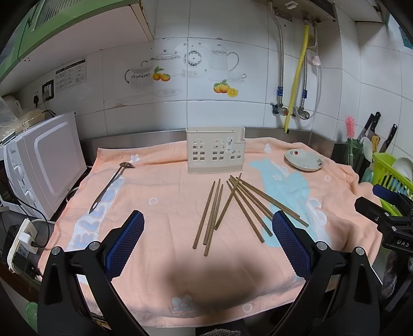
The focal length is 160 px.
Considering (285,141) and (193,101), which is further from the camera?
(285,141)

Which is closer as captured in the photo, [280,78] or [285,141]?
[280,78]

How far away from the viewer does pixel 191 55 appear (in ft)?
1.547

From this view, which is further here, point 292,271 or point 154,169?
point 154,169

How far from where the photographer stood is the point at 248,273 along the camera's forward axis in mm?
230

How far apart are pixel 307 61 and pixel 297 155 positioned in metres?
0.480

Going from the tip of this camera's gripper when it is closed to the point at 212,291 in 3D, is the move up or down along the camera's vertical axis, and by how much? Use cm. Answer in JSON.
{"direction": "down", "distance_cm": 16.7}

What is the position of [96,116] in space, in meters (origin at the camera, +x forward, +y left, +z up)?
(0.496, 0.444, 0.199)

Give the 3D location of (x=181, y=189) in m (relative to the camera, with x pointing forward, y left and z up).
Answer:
(0.448, 0.075, -0.064)

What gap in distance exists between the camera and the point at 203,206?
390mm

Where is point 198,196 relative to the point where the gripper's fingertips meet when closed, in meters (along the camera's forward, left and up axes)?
(0.295, 0.026, -0.045)

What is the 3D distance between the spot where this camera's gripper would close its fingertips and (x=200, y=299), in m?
0.184

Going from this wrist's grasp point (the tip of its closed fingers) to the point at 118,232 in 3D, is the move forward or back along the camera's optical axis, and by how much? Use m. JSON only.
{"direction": "back", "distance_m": 0.054}

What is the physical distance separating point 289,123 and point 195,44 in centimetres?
55.2

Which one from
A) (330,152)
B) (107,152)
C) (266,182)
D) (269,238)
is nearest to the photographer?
(269,238)

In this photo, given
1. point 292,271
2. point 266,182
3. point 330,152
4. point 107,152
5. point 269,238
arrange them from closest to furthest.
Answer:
point 292,271
point 269,238
point 266,182
point 107,152
point 330,152

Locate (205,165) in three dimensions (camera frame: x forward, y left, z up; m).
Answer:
(0.521, 0.008, 0.004)

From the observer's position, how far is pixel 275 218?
10.3 cm

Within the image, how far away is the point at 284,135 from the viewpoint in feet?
2.234

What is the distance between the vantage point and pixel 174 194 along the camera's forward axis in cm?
42.3

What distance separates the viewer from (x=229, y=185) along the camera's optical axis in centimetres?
47.1

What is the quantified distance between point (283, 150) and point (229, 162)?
12.60 inches

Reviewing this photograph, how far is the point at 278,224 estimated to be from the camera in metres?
0.097

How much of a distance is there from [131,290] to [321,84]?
101.5 cm

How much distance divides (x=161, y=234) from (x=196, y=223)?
0.080 meters

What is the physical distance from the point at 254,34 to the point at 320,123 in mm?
540

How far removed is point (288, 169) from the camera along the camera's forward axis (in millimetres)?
574
